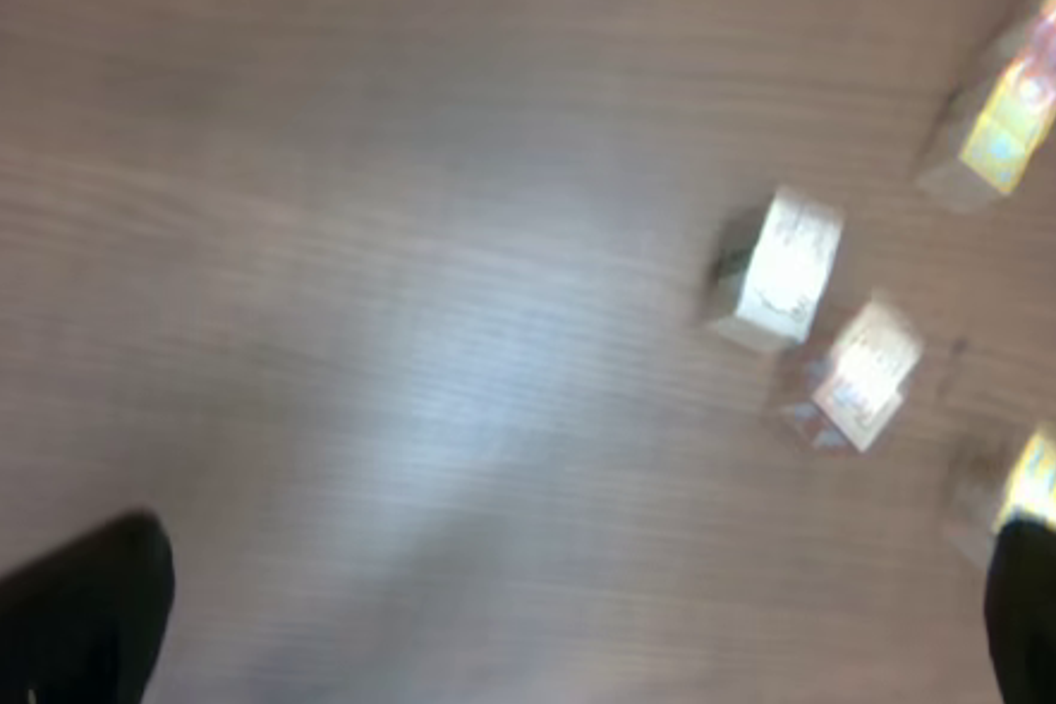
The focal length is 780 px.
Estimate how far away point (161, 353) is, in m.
0.253
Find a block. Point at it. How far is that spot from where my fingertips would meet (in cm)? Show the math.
Where the fingertips would meet: pixel (559, 555), depth ≈ 9.5 cm
Block: pixel (774, 262), depth ≈ 29.5 cm
Forward = object depth − fingertip depth = 29.5 − 9.5 = 20.0 cm
Right of the fingertips ≈ 7.9 cm
Down from the fingertips ≈ -4.0 cm
Distance = √(forward² + right² + down²) = √(20.0² + 7.9² + (-4.0)²) = 21.9 cm
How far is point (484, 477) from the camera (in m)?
0.275
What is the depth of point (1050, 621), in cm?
8.1
